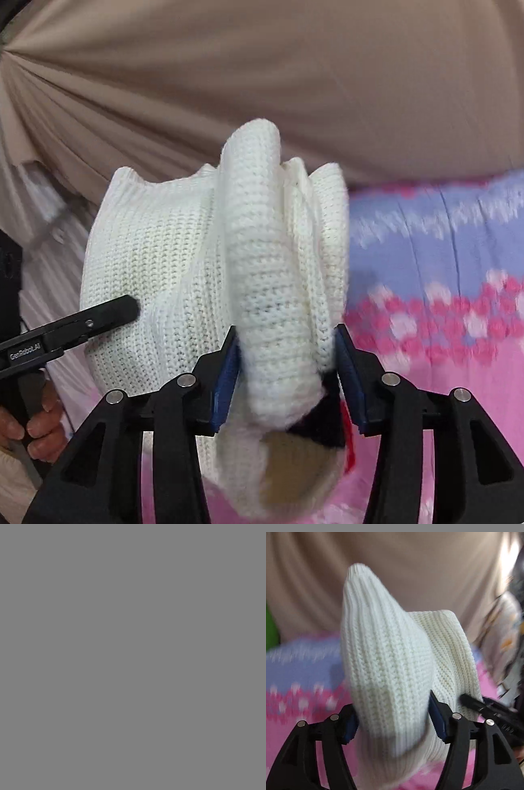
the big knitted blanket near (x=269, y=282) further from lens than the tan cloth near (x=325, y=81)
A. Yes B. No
B
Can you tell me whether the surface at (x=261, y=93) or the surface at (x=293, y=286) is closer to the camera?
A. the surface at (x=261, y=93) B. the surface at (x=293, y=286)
B
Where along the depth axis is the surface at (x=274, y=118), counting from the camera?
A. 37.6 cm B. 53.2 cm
A
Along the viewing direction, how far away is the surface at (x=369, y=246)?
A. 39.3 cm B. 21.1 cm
A
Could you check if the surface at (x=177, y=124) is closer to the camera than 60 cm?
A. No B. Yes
B
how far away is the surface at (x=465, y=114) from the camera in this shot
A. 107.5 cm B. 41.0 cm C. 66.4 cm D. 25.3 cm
D
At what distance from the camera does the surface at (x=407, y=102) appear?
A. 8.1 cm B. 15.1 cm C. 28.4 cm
C
